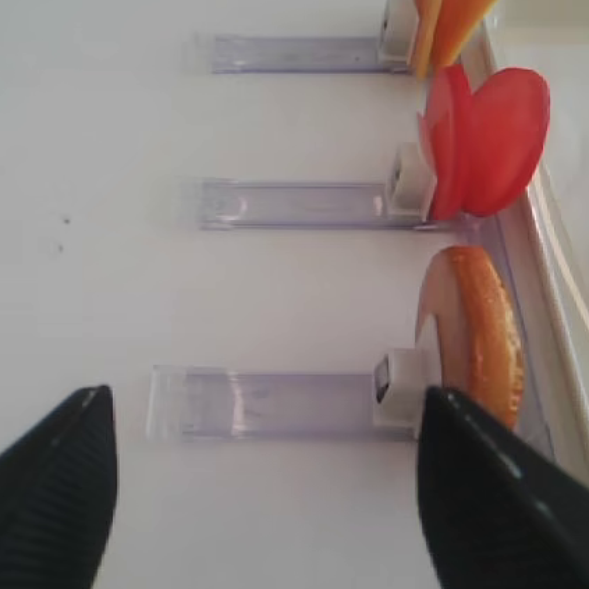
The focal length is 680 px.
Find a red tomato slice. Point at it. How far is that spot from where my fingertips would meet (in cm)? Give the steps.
Where the fingertips would meet: at (267, 413), depth ~ 12.1 cm
Red tomato slice: at (513, 105), depth ~ 34.7 cm
Ahead = object depth - fingertip depth = 34.7 - 12.1 = 22.6 cm
Right of the fingertips ~ 12.6 cm
Down from the fingertips ~ -10.4 cm
Straight-line distance = sqrt(ahead**2 + right**2 + down**2) = sqrt(22.6**2 + 12.6**2 + (-10.4)**2) = 27.9 cm
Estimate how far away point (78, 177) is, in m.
0.42
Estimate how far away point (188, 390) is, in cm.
33.5
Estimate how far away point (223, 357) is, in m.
0.35
